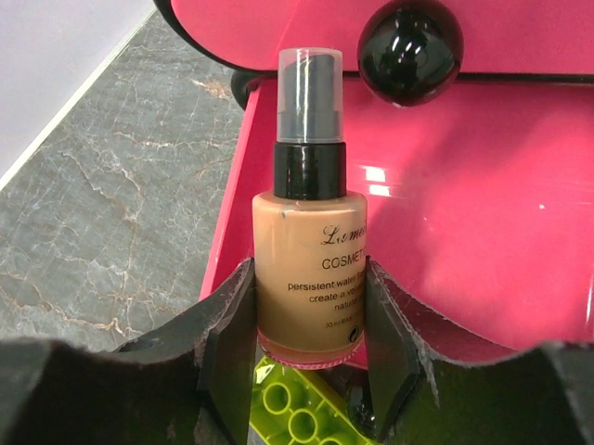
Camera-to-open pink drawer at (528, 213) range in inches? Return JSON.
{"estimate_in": 6.5}
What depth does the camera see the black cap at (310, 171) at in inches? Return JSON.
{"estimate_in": 4.6}
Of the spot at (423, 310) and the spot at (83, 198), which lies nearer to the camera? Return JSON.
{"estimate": "spot at (423, 310)"}
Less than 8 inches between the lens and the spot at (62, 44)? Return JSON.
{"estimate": false}
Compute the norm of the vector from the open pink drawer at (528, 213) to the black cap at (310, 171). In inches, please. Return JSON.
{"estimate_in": 4.2}
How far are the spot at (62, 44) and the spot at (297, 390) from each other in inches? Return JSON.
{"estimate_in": 14.3}
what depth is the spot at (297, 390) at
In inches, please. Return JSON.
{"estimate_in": 6.8}
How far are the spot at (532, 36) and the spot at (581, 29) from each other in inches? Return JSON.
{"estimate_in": 0.5}
